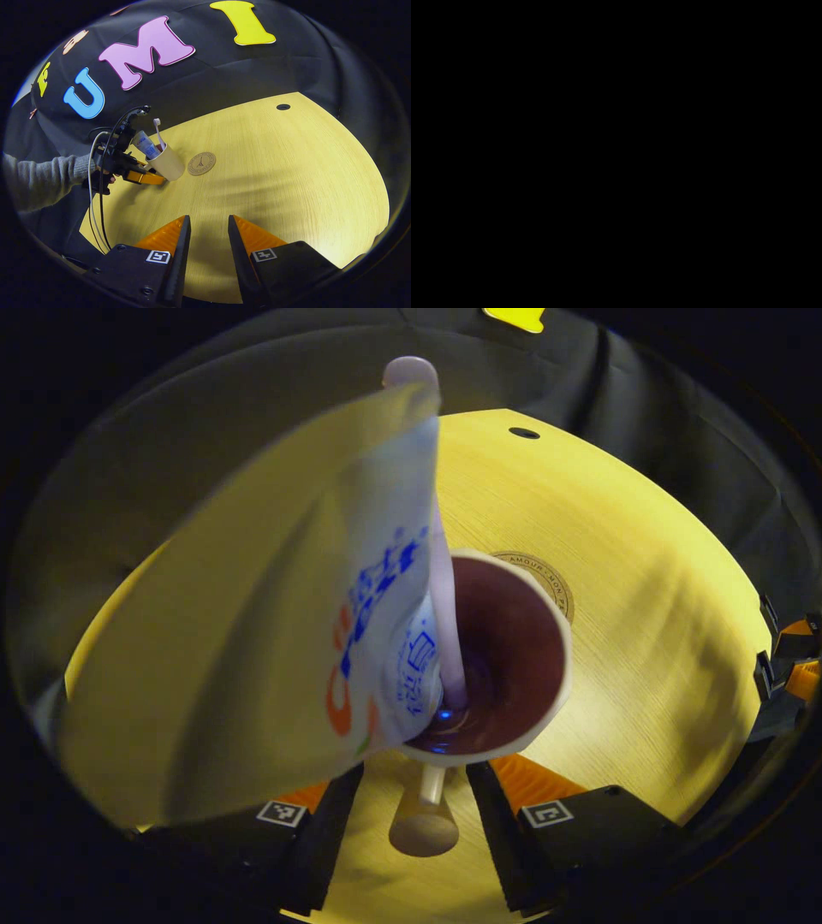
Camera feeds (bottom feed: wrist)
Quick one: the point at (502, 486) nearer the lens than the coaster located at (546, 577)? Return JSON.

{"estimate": false}

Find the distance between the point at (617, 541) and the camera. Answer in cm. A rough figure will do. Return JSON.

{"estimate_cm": 22}

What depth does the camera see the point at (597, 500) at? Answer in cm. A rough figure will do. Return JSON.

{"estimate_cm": 25}

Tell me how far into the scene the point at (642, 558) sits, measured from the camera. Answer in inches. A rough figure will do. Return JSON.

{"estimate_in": 8}

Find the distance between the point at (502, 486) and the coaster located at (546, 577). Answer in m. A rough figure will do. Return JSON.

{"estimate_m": 0.13}

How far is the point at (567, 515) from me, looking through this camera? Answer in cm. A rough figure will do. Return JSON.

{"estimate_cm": 24}

